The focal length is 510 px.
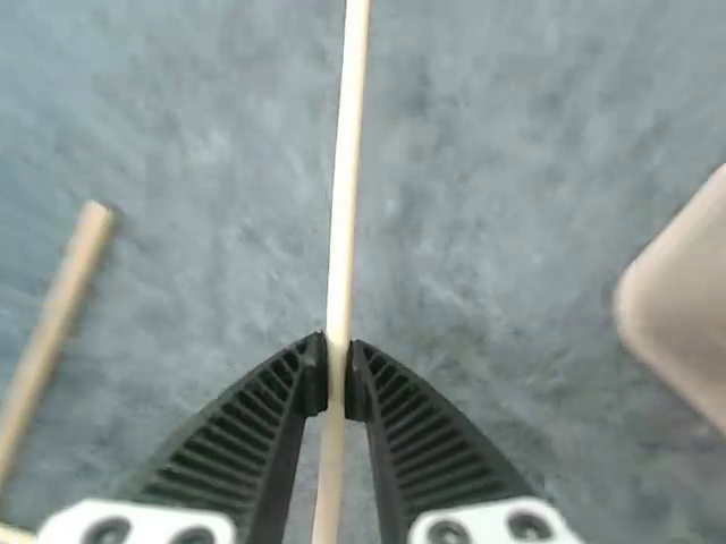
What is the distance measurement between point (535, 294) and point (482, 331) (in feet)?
0.061

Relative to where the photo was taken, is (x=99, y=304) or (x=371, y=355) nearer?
(x=371, y=355)

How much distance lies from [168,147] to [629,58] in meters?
0.139

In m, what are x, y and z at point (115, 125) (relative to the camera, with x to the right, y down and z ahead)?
(-0.078, -0.045, 0.156)

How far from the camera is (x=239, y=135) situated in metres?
0.153

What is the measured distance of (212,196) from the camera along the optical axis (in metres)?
0.152

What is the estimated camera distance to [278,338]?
0.150 metres

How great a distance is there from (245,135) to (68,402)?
95 millimetres

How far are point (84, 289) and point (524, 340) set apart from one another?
0.130 m

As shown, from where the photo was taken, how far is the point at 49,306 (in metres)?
0.152

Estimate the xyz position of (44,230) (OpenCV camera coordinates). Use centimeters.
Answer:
(-9.9, -1.3, 15.4)

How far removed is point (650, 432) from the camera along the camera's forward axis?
0.144 meters

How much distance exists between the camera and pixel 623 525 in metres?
0.144

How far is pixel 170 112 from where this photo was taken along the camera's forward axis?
0.155 m

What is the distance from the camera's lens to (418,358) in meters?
0.147

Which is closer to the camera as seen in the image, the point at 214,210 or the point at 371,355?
the point at 371,355
